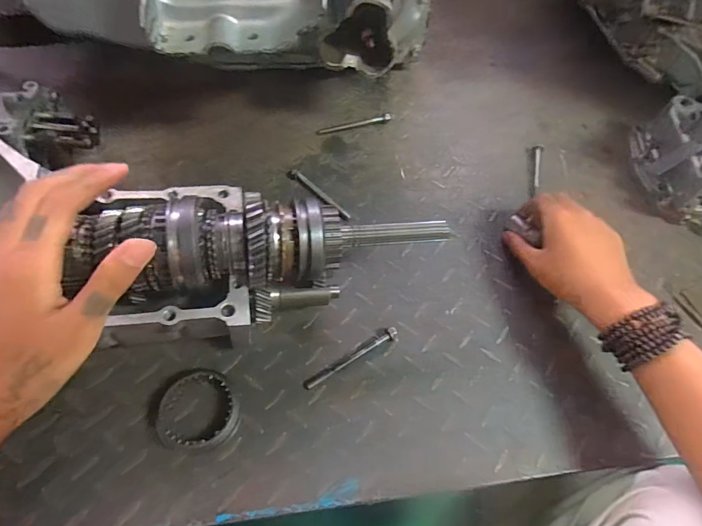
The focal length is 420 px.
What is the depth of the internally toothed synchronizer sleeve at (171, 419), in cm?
37.6
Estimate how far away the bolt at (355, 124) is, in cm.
59.5
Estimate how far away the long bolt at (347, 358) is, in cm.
41.6
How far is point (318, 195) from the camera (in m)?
0.520
